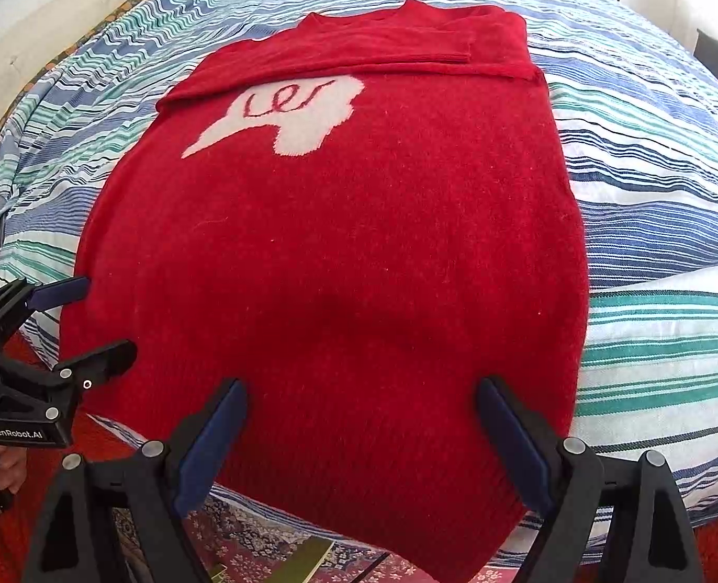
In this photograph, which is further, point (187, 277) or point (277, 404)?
point (187, 277)

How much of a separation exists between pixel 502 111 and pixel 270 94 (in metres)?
0.171

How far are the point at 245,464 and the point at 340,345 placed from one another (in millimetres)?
55

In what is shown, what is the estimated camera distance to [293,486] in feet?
0.297

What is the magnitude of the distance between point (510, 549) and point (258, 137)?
233mm

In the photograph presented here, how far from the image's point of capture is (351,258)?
115 mm

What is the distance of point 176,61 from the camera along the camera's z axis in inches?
15.85

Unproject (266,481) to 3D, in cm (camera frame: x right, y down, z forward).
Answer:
(-3.2, 6.5, 9.3)

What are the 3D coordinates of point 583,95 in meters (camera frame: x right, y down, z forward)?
(0.166, -0.145, 0.161)

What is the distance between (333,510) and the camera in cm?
8.6

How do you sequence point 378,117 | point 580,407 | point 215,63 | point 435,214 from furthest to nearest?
point 215,63 → point 378,117 → point 435,214 → point 580,407

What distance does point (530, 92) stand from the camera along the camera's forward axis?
160 mm

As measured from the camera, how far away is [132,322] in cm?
12.9

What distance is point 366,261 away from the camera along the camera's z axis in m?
0.113

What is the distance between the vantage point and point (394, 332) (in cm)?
10.3

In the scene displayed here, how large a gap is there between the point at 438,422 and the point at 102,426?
0.622 ft

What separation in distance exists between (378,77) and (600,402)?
23.7 centimetres

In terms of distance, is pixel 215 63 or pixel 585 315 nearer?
pixel 585 315

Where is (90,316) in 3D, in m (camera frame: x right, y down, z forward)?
(-0.160, 0.015, 0.142)

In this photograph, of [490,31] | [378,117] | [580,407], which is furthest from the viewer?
[490,31]

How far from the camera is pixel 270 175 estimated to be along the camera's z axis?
0.483 feet

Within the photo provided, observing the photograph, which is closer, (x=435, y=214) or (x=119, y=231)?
(x=435, y=214)

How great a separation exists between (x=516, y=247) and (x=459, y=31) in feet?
0.851
